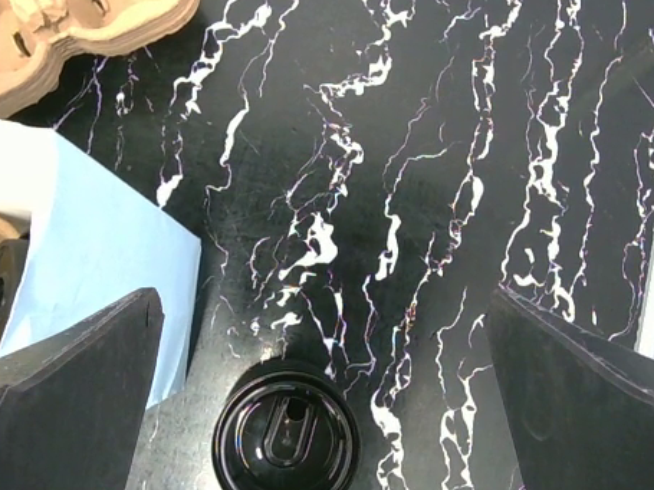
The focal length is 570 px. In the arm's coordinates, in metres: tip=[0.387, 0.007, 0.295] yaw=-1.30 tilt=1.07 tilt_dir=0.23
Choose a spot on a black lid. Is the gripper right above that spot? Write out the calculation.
Black lid: pixel (286, 431)
Going straight down, the gripper lands at: (301, 328)
Gap right in the picture ≈ -0.011 m
Gap up in the picture ≈ -0.065 m
Picture right, in the arm's axes = (cos(yaw), sin(yaw)) = (cos(-1.30), sin(-1.30)) = (0.267, -0.964)
Picture up, in the arm's axes = (-sin(yaw), cos(yaw)) = (0.964, 0.267)
Move = gap right * picture right + gap up * picture up = -0.011 * (0.267, -0.964) + (-0.065) * (0.964, 0.267) = (-0.066, -0.007) m
Goal = tip + move = (0.387, 0.007) + (-0.066, -0.007) = (0.321, 0.000) m
Length of the move = sqrt((-0.066)^2 + (-0.007)^2) = 0.066 m
Lined up (within 0.02 m)? 0.066 >= 0.02, so no
